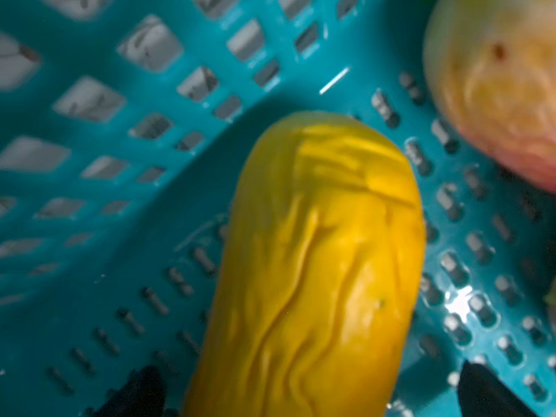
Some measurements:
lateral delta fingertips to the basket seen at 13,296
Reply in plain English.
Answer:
The side offset from the fingertips to the basket seen at 13,296 works out to 0.072 m left.
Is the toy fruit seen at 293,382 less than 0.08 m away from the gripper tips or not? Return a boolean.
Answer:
True
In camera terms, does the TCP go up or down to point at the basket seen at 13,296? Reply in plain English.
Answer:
To point straight at the basket seen at 13,296, the robot's hand shifts in its camera picture up.
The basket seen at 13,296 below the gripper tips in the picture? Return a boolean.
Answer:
False.
